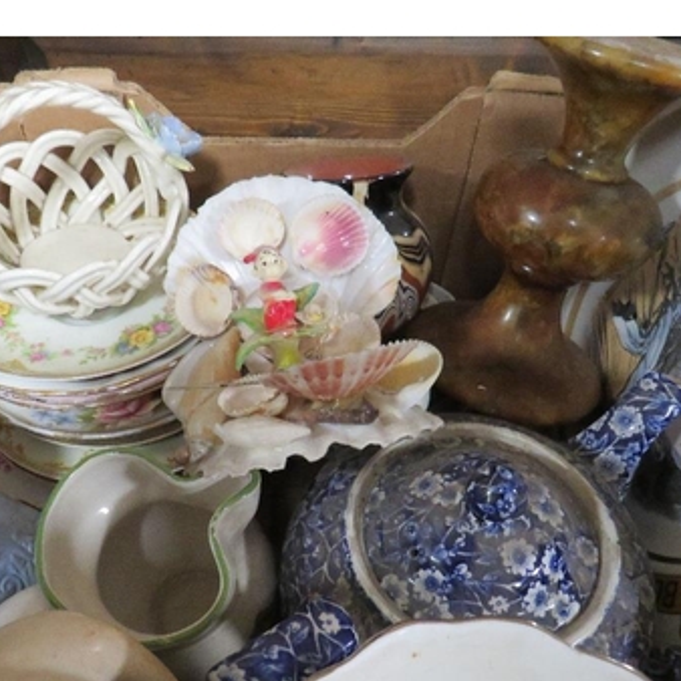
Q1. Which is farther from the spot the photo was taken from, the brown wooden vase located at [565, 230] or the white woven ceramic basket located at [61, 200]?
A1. Probably the white woven ceramic basket.

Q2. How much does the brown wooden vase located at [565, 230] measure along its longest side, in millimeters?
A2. Roughly 195 mm.

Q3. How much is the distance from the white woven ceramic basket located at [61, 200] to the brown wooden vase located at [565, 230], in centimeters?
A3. They're about 28.8 cm apart.

